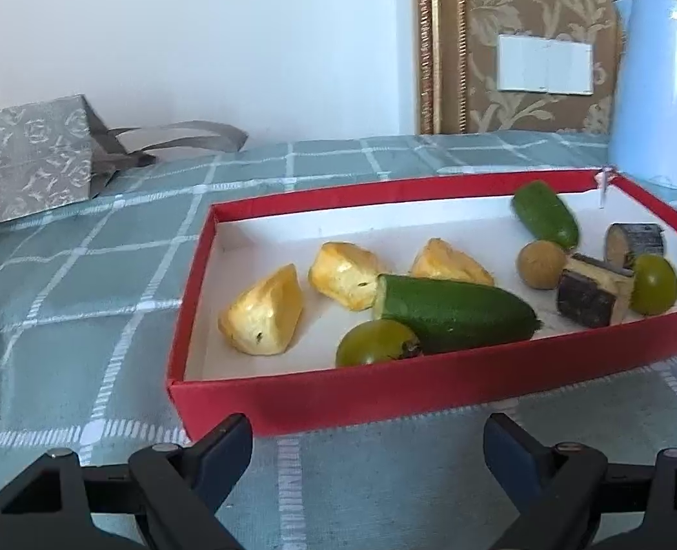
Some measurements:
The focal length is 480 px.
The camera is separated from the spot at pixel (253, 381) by 0.167 m.
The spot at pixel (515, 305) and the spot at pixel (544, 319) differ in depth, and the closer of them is the spot at pixel (515, 305).
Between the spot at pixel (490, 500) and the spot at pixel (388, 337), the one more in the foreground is the spot at pixel (490, 500).
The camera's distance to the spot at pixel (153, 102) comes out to 0.725 m.
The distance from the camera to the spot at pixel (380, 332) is 0.187 m.
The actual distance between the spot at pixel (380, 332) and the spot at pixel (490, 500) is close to 0.077 m.
